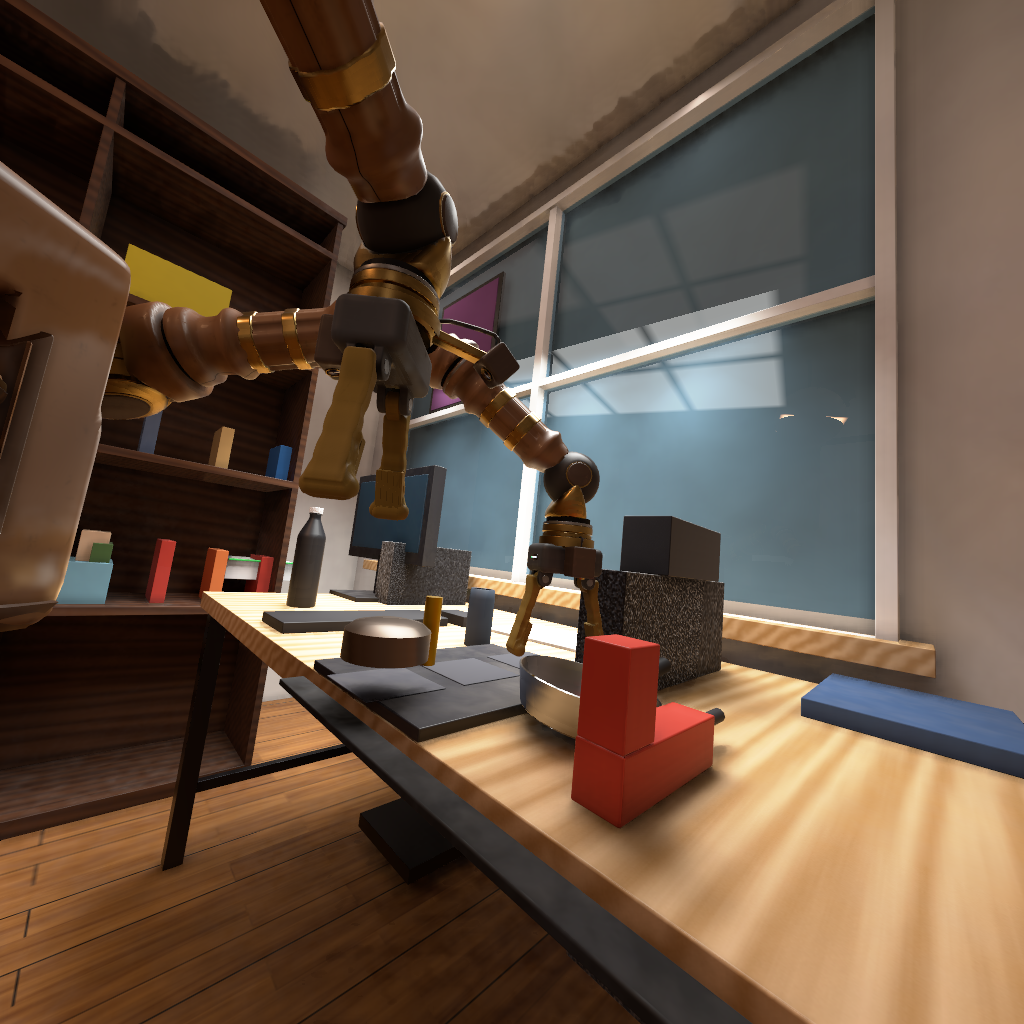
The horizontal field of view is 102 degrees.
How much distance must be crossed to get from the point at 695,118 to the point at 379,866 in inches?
100.96

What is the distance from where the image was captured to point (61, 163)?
1477 mm

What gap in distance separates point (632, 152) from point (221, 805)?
2.726 meters

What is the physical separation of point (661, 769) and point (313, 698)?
37.4 centimetres

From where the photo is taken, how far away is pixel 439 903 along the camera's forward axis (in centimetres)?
110.1

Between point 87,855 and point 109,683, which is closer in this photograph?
point 87,855

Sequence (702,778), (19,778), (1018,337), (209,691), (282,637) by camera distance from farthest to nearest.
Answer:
(19,778) > (209,691) > (1018,337) > (282,637) > (702,778)

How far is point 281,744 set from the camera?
1.856 m

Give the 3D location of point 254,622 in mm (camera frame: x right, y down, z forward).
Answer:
(-550, 236, 877)

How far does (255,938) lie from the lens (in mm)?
952

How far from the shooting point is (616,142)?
1.681m

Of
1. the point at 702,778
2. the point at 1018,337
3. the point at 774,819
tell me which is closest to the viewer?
the point at 774,819

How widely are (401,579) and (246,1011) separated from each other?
3.185 ft

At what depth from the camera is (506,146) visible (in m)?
1.778

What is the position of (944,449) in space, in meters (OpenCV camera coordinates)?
(0.922, -0.133, 0.875)

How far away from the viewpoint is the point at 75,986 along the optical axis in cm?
81.7

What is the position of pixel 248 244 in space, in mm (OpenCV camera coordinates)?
(-1149, -1166, 1788)

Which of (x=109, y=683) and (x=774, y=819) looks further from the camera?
(x=109, y=683)

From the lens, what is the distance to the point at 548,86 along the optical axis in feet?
5.049

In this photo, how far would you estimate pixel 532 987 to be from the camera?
0.909 m

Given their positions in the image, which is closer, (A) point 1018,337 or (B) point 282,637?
(B) point 282,637

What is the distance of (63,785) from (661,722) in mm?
1991

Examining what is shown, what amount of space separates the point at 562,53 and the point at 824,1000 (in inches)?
87.19
